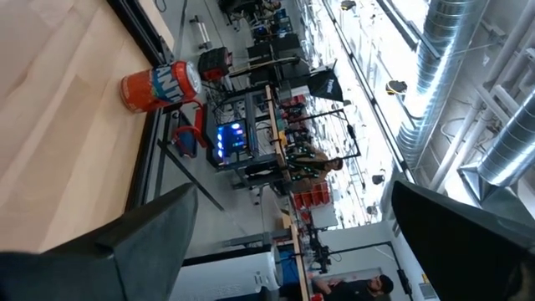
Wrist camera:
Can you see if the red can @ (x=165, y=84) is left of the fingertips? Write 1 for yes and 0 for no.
1

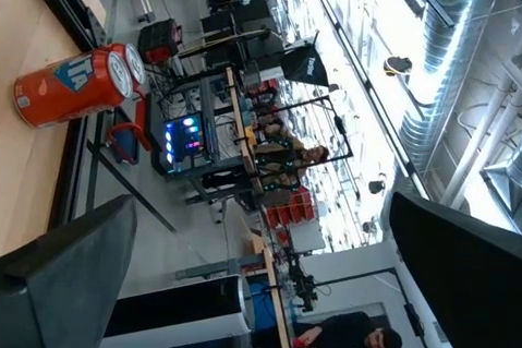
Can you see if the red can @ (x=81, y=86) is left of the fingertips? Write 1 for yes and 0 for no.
1

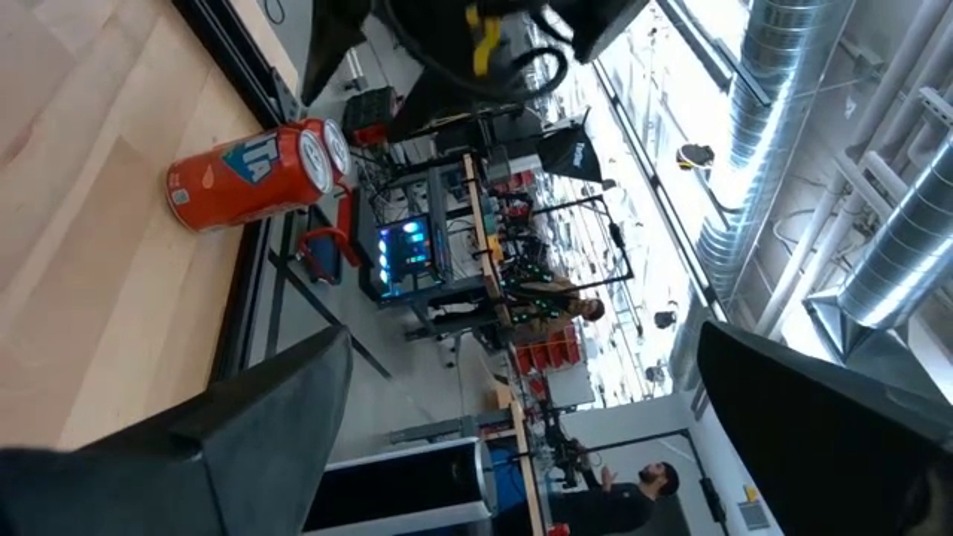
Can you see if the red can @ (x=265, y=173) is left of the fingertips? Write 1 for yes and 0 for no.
1

